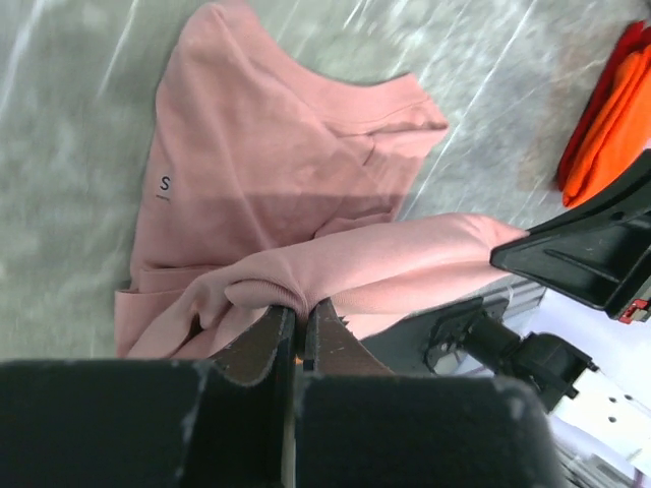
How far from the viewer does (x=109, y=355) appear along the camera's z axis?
23.5 centimetres

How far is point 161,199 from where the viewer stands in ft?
0.682

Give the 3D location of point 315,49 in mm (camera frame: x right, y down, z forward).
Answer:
(-5, -115, 230)

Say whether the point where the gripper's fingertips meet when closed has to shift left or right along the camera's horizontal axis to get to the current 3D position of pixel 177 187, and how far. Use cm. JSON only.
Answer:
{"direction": "left", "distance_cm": 7.1}

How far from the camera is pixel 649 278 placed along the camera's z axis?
23.8 centimetres

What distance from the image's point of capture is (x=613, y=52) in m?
0.480

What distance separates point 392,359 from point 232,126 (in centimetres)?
35.2

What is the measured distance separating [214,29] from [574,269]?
265 mm

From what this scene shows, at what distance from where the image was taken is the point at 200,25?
0.182 metres

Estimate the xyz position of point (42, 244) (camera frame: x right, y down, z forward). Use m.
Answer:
(-0.133, -0.001, 0.186)

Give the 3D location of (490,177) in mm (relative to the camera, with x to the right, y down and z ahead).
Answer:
(181, -75, 430)

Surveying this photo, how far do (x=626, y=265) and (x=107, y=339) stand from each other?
1.060ft

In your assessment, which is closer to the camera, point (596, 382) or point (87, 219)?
point (87, 219)

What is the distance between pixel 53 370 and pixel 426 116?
315 millimetres

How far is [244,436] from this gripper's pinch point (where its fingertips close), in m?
0.096

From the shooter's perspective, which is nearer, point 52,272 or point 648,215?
point 52,272

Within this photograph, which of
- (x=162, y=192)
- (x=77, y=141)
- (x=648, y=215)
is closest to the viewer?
(x=77, y=141)

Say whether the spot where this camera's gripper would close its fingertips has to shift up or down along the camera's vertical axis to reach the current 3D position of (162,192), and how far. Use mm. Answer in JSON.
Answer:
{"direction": "up", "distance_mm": 46}

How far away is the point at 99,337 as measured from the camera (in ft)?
0.741

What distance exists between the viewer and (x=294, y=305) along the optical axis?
12.0 centimetres

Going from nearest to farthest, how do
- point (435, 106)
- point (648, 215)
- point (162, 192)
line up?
point (162, 192)
point (648, 215)
point (435, 106)

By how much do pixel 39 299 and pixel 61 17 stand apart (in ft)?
0.425

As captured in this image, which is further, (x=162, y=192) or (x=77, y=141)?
(x=162, y=192)

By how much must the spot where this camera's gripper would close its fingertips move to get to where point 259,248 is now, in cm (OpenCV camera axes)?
(-3.4, -1.6, 9.7)

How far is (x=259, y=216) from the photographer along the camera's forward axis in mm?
248

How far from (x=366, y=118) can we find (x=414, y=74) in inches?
2.15

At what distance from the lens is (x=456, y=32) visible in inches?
11.66
